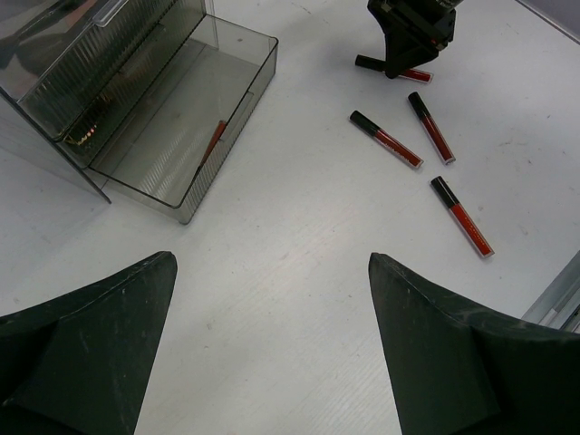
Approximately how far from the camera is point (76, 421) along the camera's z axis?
83 mm

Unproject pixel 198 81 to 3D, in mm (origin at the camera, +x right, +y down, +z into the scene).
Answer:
(-109, -179, 454)

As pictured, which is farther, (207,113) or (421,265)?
(207,113)

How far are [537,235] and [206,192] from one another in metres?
0.381

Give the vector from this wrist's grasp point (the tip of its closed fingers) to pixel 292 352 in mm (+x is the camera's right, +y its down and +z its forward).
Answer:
(14, 110, 195)

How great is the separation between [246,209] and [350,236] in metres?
0.118

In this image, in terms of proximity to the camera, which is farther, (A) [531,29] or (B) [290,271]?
(A) [531,29]

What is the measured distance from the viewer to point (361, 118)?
434 millimetres

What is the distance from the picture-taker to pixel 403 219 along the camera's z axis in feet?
1.316

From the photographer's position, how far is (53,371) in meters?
0.074

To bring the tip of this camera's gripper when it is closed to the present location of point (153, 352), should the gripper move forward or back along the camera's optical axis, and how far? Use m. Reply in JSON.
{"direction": "back", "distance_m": 0.021}

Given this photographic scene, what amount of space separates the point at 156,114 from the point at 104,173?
0.346 feet

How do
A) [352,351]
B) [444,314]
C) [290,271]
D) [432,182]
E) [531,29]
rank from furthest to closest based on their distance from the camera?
1. [531,29]
2. [432,182]
3. [290,271]
4. [352,351]
5. [444,314]

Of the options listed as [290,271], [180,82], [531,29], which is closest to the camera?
[290,271]

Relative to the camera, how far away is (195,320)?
1.149 ft

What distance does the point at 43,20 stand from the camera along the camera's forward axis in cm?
31.5

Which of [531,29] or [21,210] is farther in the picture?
[531,29]

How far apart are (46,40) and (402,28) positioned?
350 millimetres

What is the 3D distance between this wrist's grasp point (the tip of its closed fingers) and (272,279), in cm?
22.4

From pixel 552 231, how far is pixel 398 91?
250 millimetres

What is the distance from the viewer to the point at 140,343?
117 mm

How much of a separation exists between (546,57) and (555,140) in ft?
0.471

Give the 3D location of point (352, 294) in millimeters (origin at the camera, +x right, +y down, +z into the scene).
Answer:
(72, 75, 368)

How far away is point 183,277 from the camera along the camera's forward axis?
0.364 m

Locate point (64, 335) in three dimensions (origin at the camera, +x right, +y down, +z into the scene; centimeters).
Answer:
(-4.8, 2.5, 7.7)

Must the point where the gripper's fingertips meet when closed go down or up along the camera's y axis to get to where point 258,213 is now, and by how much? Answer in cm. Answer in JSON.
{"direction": "up", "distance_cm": 2.5}

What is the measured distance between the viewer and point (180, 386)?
0.328 m
